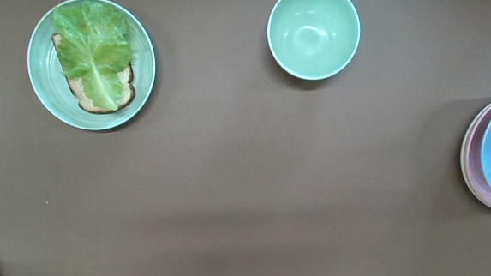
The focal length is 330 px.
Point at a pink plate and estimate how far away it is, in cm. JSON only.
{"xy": [475, 161], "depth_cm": 51.7}
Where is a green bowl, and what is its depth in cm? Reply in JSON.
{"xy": [314, 31], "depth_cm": 51.2}
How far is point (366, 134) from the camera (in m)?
0.55
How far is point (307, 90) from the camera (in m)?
0.54
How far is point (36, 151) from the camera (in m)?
0.55
